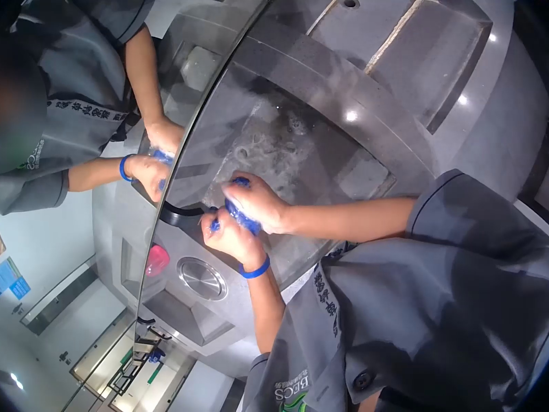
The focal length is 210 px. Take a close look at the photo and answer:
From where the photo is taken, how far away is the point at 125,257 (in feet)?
2.599

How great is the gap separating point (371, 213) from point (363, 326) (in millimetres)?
166

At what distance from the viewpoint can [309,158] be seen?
60.2 centimetres

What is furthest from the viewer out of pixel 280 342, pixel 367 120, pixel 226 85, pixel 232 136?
pixel 232 136

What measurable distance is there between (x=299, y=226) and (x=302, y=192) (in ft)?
1.060

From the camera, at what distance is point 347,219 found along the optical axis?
11.62 inches

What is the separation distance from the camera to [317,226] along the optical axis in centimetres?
30.3

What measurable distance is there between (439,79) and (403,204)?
39.5 centimetres

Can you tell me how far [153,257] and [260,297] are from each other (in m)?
0.513

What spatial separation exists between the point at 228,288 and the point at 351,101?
65.0 cm

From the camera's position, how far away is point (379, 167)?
46.9cm

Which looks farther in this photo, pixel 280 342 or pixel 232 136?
pixel 232 136

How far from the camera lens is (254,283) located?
1.111ft

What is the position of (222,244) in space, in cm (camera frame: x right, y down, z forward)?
(-8.3, 6.1, 32.7)

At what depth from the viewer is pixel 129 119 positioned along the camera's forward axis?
46.9 centimetres

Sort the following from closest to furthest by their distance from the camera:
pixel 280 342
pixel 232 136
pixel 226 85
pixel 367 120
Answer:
1. pixel 280 342
2. pixel 367 120
3. pixel 226 85
4. pixel 232 136

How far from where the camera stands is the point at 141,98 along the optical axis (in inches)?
11.33

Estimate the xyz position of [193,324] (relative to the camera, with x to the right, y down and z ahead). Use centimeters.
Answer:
(-49.0, 73.1, 108.3)

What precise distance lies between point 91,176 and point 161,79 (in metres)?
0.308

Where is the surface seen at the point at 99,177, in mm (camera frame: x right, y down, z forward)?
(-360, -58, 322)

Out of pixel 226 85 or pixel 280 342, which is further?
pixel 226 85

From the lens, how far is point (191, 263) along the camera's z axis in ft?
2.195
